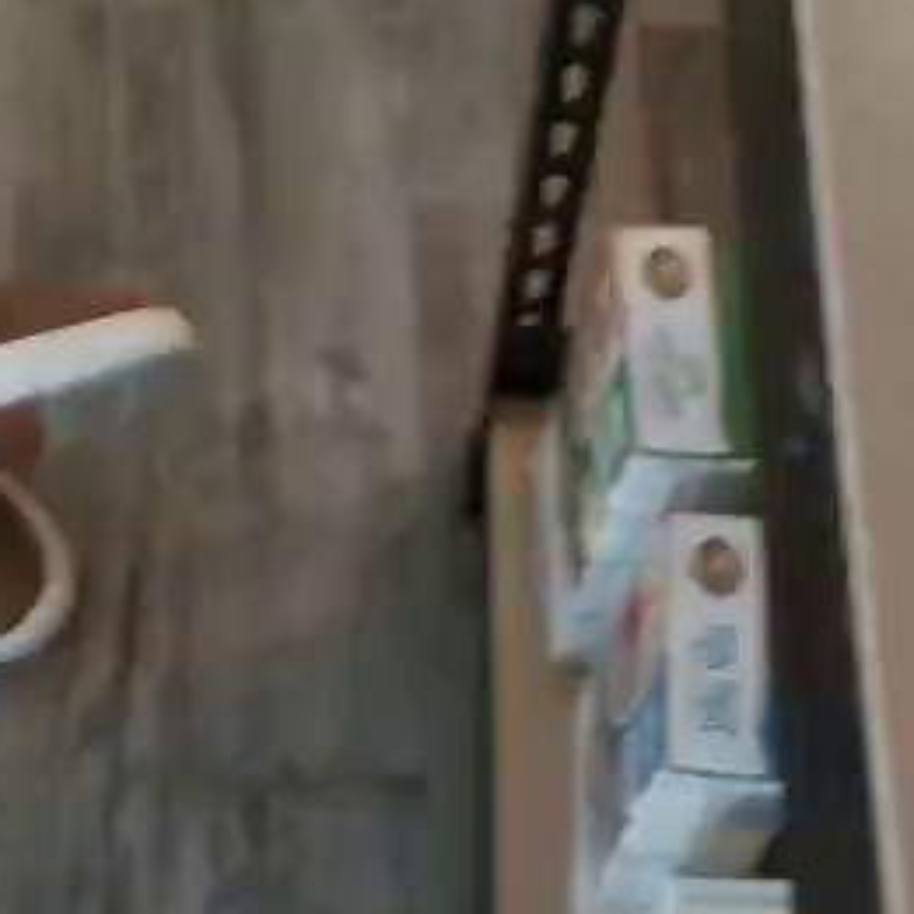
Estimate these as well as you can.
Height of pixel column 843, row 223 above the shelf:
0 centimetres
